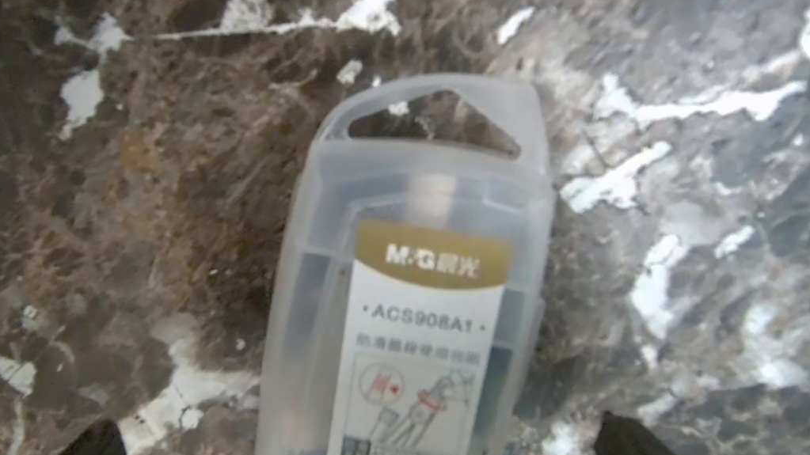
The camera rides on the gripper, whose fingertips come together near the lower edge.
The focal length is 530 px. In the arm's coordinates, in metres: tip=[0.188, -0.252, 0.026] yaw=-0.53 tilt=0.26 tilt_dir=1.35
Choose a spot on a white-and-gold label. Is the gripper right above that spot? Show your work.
White-and-gold label: pixel (409, 316)
Where the gripper would land: (362, 450)
Error right in the image ≈ 0.008 m
Error up in the image ≈ 0.026 m
Image right, in the arm's axes = (cos(yaw), sin(yaw)) = (cos(-0.53), sin(-0.53)) = (0.863, -0.506)
Image up, in the arm's axes = (-sin(yaw), cos(yaw)) = (0.506, 0.863)
Move = error right × image right + error up × image up = 0.008 × (0.863, -0.506) + 0.026 × (0.506, 0.863) = (0.020, 0.018) m
New position = tip + move = (0.188, -0.252) + (0.020, 0.018) = (0.208, -0.234) m
Distance to move = √(0.020² + 0.018²) = 0.027 m
Lined up (within 0.02 m)? 0.027 ≥ 0.02, so no
